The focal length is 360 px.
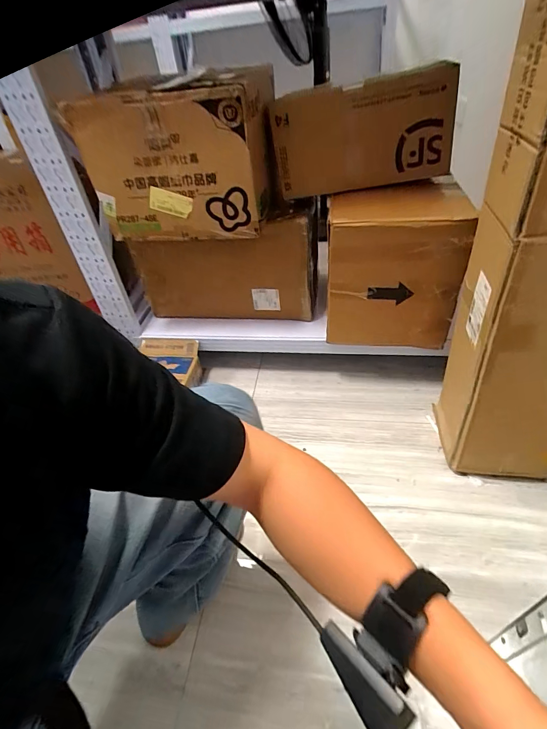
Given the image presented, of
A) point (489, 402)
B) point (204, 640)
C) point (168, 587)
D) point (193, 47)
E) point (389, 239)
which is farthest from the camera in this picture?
point (193, 47)

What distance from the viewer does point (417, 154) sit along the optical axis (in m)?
0.81

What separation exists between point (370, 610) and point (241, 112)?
81.3cm

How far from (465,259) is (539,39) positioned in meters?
0.39

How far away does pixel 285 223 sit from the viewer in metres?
0.92

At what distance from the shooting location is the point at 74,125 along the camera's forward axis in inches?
30.49

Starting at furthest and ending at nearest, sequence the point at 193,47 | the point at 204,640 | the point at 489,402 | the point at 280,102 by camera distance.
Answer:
1. the point at 193,47
2. the point at 280,102
3. the point at 489,402
4. the point at 204,640

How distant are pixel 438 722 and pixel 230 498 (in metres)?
0.55

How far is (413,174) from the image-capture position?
0.85 metres

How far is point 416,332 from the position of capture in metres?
0.92

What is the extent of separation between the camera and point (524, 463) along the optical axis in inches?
30.09

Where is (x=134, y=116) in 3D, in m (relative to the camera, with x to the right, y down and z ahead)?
(-0.280, -0.501, 0.734)

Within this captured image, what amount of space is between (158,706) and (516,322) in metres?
0.84

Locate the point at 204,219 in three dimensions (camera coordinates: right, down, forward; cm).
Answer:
(-16.0, -34.0, 85.1)

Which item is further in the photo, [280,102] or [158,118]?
[280,102]

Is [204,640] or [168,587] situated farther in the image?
[204,640]

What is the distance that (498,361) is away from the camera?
645mm

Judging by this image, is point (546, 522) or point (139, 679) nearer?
point (139, 679)

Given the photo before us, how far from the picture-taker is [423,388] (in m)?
1.04

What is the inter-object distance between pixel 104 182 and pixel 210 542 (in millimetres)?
794

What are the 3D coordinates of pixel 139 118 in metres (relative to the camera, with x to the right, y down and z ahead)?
(-0.271, -0.499, 0.738)

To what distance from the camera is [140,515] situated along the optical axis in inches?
16.75

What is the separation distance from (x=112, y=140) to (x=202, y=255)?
1.149 feet
